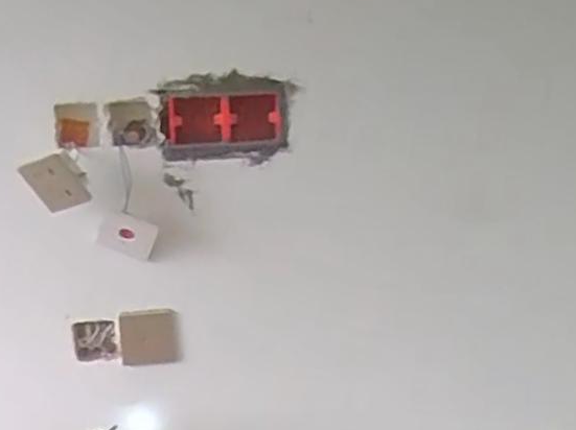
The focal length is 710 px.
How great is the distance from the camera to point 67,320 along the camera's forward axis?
3.823 feet

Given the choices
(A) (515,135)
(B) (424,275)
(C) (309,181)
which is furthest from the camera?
(B) (424,275)

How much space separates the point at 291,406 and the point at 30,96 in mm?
664

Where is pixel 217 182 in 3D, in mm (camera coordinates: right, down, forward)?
(-112, -52, 1128)

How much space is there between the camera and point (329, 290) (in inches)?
48.47

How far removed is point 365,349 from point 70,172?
23.95 inches

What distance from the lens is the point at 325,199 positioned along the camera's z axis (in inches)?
45.85

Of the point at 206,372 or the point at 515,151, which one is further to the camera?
the point at 206,372

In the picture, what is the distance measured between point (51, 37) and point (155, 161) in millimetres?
244

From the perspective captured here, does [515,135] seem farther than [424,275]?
No

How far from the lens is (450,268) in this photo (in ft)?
4.004

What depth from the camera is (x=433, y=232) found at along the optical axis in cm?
118.4

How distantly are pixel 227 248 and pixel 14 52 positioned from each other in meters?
0.446

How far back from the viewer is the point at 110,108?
1109mm

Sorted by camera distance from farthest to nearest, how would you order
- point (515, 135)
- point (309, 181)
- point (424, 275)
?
point (424, 275), point (309, 181), point (515, 135)

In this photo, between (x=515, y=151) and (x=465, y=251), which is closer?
(x=515, y=151)

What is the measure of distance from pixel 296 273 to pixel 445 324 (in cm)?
31.6

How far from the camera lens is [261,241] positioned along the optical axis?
3.794 feet

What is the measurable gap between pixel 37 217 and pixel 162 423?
1.319 ft

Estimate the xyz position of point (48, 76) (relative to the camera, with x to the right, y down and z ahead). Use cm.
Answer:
(-36.5, -21.2, 107.0)

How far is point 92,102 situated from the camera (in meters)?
1.108

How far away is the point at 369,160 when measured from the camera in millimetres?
1216

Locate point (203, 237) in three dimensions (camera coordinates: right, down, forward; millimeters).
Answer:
(-139, 37, 1164)
